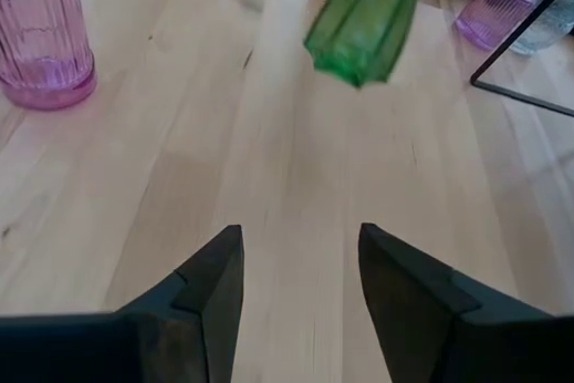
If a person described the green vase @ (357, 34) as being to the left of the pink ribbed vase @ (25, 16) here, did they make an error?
Yes.
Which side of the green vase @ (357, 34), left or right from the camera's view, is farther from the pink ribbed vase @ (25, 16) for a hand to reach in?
Right.
